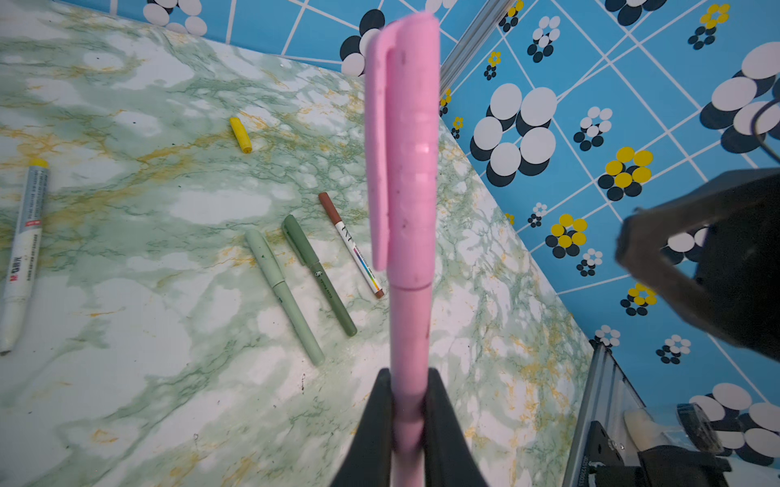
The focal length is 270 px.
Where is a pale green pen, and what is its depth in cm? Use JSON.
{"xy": [266, 259], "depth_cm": 25.8}
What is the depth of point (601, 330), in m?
0.619
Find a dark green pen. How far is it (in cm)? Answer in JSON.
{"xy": [296, 237], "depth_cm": 28.9}
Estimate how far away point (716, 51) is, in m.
0.444
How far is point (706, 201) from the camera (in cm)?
9.3
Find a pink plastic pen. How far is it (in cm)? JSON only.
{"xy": [402, 70], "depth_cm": 5.5}
